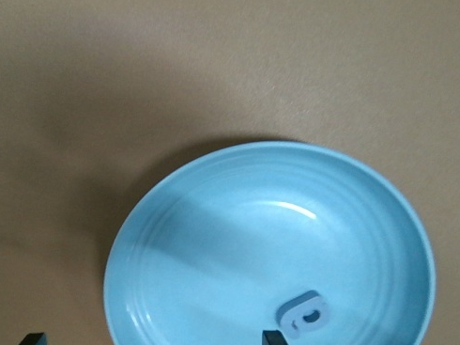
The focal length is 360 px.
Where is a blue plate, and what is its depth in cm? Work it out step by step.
Position in the image: (272, 235)
Edge pixels: (106, 316), (428, 244)
Span in pixels = √((428 − 106)² + (316 − 244)²) = 330 px
True span ≈ 19.3 cm
Depth = focal length × true span / span in pixels = 360 × 19.3 / 330 = 21.1 cm
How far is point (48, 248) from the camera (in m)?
0.242
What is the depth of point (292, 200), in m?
0.219
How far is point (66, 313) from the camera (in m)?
0.255
